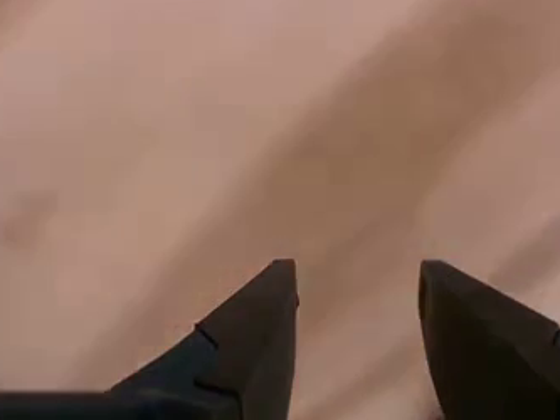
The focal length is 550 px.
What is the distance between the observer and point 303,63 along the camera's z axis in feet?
0.593

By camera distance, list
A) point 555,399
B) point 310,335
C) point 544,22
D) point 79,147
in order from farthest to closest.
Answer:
point 310,335 > point 79,147 > point 544,22 > point 555,399

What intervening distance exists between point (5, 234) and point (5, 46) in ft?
0.224

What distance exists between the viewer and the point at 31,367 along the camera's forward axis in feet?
0.735

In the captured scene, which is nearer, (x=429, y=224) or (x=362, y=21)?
(x=362, y=21)

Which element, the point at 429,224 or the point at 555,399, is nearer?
the point at 555,399

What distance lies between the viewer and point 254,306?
0.083 m

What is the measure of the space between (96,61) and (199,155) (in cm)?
4.6

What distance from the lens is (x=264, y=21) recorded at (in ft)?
0.581

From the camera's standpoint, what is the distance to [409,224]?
19.8 centimetres

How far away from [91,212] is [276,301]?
0.135m

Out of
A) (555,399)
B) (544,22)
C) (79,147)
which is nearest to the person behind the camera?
(555,399)

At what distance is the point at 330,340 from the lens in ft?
0.704

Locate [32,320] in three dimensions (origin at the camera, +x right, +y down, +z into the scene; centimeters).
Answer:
(-9.6, 4.3, 21.7)

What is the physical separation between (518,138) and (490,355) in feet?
0.450

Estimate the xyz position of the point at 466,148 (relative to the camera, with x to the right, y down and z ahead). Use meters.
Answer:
(0.066, -0.022, 0.188)

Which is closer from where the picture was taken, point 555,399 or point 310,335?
point 555,399

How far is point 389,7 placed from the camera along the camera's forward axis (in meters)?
0.174

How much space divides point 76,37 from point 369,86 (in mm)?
99

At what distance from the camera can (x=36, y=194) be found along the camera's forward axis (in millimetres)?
200

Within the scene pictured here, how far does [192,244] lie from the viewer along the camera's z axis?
204 mm

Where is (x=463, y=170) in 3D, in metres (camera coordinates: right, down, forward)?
(0.065, -0.014, 0.190)

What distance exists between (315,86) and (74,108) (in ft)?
0.272
